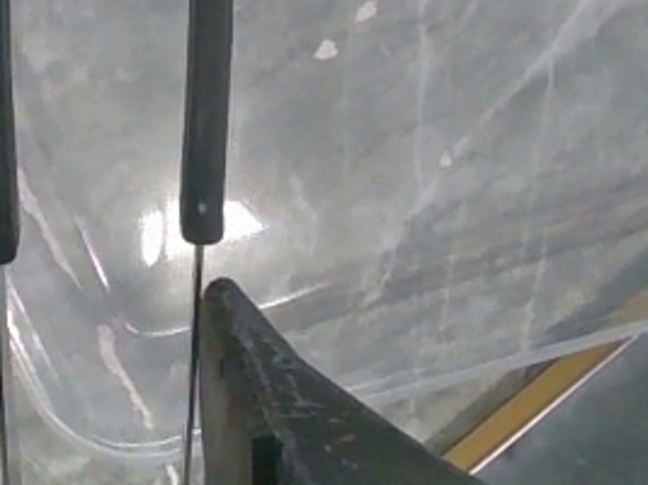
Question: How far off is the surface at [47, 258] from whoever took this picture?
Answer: 22.2 cm

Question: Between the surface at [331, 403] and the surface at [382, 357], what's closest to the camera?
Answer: the surface at [331, 403]

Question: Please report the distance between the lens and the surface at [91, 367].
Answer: 23.8 cm

